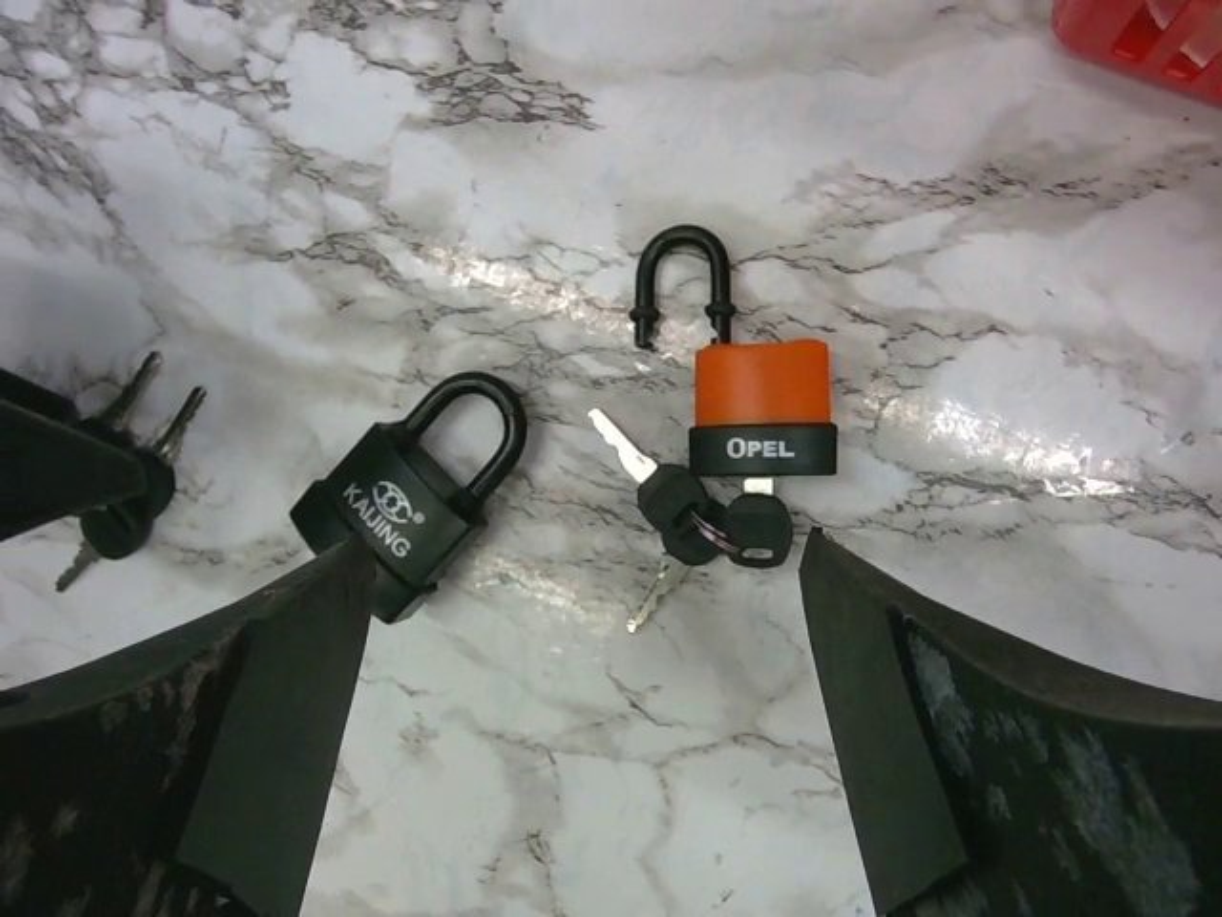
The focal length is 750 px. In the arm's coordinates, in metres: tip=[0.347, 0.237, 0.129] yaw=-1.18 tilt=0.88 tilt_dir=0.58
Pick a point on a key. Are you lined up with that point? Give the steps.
Key: at (673, 572)
Going straight down, the gripper lands at: (668, 517)
Gap right in the image ≈ 0.000 m
Gap up in the image ≈ -0.019 m
Image right, in the arm's axes = (cos(yaw), sin(yaw)) = (cos(-1.18), sin(-1.18)) = (0.381, -0.925)
Image up, in the arm's axes = (-sin(yaw), cos(yaw)) = (0.925, 0.381)
Move = gap right · image right + gap up · image up = 0.000 · (0.381, -0.925) + (-0.019) · (0.925, 0.381) = (-0.018, -0.007) m
Goal = tip + move = (0.347, 0.237) + (-0.018, -0.007) = (0.329, 0.230) m
Length of the move = √((-0.018)² + (-0.007)²) = 0.019 m
Lined up (within 0.02 m)? 0.019 < 0.02, so yes
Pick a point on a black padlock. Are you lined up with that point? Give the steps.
Black padlock: at (388, 495)
Going straight down, the gripper lands at: (668, 517)
Gap right in the image ≈ -0.094 m
Gap up in the image ≈ 0.008 m
Image right, in the arm's axes = (cos(yaw), sin(yaw)) = (cos(-1.18), sin(-1.18)) = (0.381, -0.925)
Image up, in the arm's axes = (-sin(yaw), cos(yaw)) = (0.925, 0.381)
Move = gap right · image right + gap up · image up = -0.094 · (0.381, -0.925) + 0.008 · (0.925, 0.381) = (-0.028, 0.090) m
Goal = tip + move = (0.347, 0.237) + (-0.028, 0.090) = (0.319, 0.327) m
Length of the move = √((-0.028)² + 0.090²) = 0.094 m
Lined up (within 0.02 m)? 0.094 ≥ 0.02, so no
